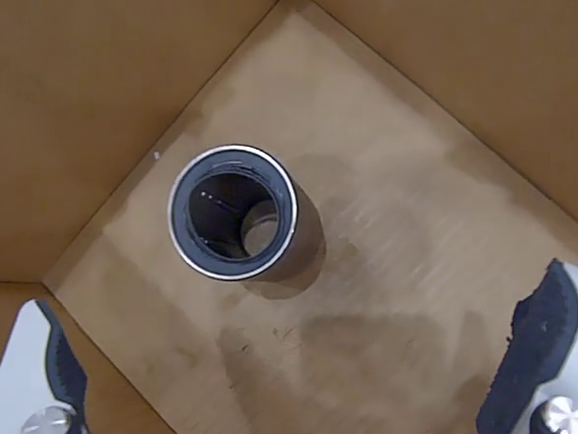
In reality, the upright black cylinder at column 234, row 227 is 5.1 cm wide.
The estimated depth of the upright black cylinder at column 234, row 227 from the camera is 22.6 cm.
